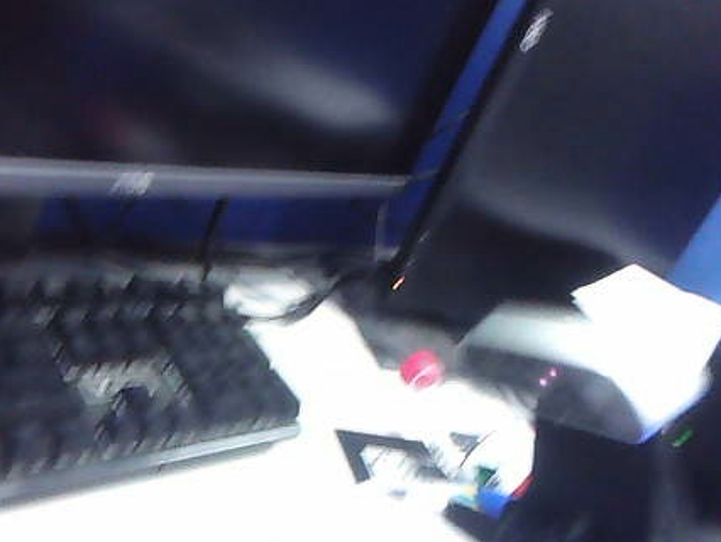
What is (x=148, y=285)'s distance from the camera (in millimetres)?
504

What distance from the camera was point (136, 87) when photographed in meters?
0.401

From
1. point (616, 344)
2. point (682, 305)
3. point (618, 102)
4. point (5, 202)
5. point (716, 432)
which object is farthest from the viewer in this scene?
point (682, 305)

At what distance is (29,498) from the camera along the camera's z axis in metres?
0.383

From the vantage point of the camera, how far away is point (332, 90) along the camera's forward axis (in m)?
0.522

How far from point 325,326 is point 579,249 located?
10.33 inches

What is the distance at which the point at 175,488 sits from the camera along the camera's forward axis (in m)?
0.437

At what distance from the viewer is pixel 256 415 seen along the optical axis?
1.522 ft

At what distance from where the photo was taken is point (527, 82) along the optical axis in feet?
1.980

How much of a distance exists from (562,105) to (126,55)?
376 millimetres

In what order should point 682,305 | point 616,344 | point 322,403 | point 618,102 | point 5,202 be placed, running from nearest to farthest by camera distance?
point 616,344 < point 5,202 < point 322,403 < point 618,102 < point 682,305

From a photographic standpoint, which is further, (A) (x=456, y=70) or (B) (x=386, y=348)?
(B) (x=386, y=348)

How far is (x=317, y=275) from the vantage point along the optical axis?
75.0 centimetres

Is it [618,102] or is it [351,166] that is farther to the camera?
[618,102]

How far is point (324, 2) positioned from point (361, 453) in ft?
0.997

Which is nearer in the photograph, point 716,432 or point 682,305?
point 716,432

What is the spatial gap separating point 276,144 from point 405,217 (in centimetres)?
23.4

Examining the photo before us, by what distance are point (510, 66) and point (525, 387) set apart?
0.392 metres

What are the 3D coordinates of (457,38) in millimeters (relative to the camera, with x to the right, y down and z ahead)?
(75, -180, 598)

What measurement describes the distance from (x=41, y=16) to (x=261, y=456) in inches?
11.44

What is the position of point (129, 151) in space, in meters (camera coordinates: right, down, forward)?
(-0.127, -0.066, 0.419)

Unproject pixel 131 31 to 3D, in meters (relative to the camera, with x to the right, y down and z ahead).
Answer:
(-0.114, -0.119, 0.380)

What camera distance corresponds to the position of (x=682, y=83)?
67.2cm
